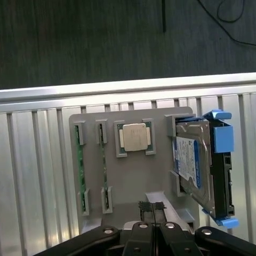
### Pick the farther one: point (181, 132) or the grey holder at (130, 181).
As for point (181, 132) and the grey holder at (130, 181), the farther away is the grey holder at (130, 181).

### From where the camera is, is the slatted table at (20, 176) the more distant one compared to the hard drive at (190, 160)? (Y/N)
Y

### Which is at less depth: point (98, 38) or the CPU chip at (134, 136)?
Between point (98, 38) and the CPU chip at (134, 136), the lens is nearest to the CPU chip at (134, 136).

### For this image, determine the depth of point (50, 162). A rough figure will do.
The distance between the lens and point (50, 162) is 36 cm.

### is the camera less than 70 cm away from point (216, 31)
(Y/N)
N

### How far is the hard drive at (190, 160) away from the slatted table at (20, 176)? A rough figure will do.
The segment joining the hard drive at (190, 160) and the slatted table at (20, 176) has a length of 27 cm.

